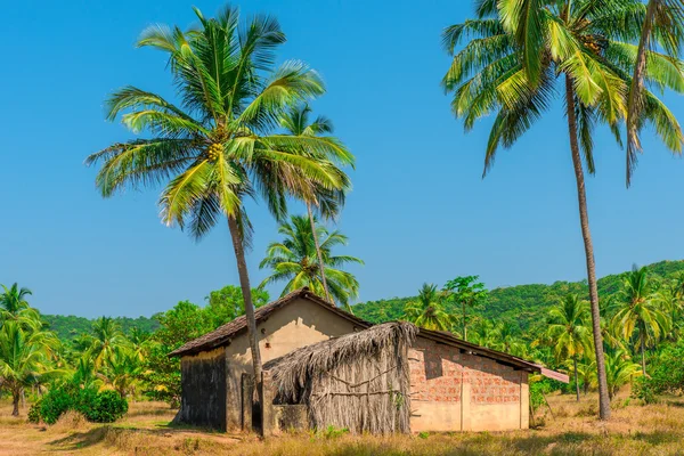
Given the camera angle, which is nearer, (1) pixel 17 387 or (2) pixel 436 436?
(2) pixel 436 436

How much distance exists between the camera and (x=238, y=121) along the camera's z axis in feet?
68.6

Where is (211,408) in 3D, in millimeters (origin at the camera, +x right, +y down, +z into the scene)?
(-4099, 5675, 24359)

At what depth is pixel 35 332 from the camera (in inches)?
1961

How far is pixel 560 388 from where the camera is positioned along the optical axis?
59469mm

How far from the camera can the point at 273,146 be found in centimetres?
2105

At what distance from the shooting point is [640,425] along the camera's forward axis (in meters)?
22.7

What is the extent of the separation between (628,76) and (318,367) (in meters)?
12.6

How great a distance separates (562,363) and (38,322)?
37.5m

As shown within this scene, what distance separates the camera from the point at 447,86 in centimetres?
2578

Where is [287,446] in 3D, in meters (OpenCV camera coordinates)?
(-1.23, 4.97, 17.67)

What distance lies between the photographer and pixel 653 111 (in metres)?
23.3

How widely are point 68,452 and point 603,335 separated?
41.2 meters

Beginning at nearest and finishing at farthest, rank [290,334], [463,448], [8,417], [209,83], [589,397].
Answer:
[463,448] → [209,83] → [290,334] → [8,417] → [589,397]

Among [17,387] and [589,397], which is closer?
[17,387]

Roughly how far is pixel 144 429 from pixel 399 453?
9.70 meters

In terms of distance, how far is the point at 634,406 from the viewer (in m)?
31.1

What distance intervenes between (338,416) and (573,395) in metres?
35.9

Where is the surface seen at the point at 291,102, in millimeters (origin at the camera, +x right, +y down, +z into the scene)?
(-1366, -3393, 20891)

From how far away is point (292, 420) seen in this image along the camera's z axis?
2102 cm

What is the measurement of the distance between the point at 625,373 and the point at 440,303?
64.2 ft

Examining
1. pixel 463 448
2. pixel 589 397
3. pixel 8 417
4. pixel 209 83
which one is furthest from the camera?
pixel 589 397

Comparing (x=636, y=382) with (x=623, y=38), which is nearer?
(x=623, y=38)
